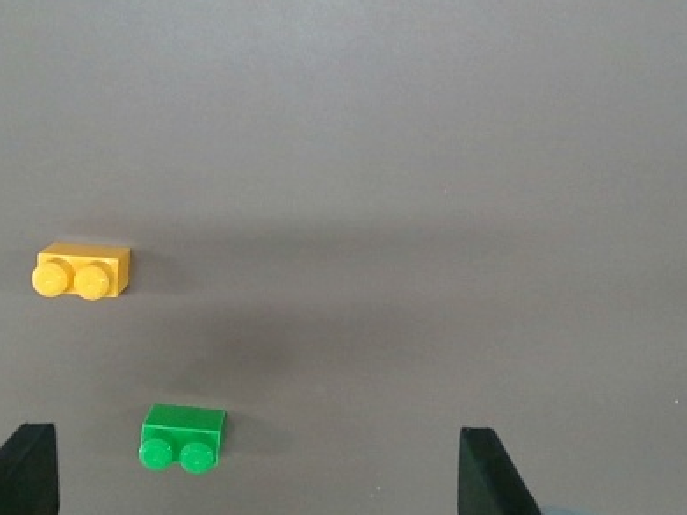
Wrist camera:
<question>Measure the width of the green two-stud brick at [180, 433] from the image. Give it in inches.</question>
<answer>2.6 in.</answer>
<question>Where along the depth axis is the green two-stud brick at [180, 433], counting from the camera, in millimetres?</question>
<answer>543 mm.</answer>
